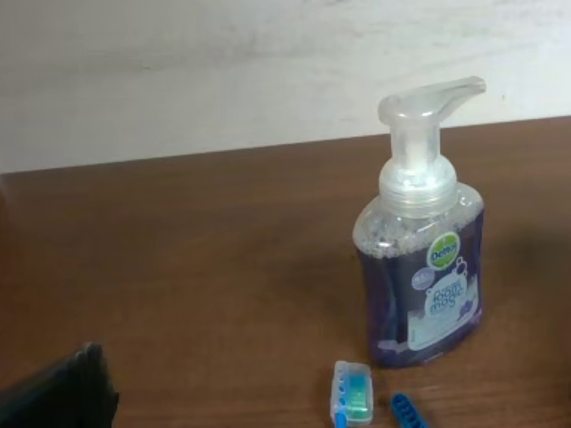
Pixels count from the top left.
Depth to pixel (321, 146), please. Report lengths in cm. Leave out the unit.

62.2

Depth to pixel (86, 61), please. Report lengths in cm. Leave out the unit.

63.4

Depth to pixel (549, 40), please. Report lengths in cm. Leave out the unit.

52.0

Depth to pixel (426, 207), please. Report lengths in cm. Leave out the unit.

24.6

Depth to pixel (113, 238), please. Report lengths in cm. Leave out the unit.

51.9

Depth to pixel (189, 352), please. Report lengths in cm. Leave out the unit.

35.5

